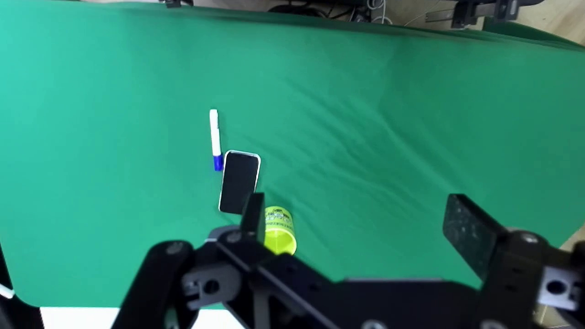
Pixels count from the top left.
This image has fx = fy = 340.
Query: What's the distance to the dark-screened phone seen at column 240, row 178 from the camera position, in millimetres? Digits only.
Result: 728
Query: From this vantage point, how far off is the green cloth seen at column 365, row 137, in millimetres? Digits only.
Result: 720
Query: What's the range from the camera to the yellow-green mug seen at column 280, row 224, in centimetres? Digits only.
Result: 70.0
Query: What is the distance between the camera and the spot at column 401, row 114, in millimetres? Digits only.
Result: 706
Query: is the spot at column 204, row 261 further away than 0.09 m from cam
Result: yes
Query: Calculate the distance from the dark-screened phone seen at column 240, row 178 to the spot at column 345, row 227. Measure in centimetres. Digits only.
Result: 27.9
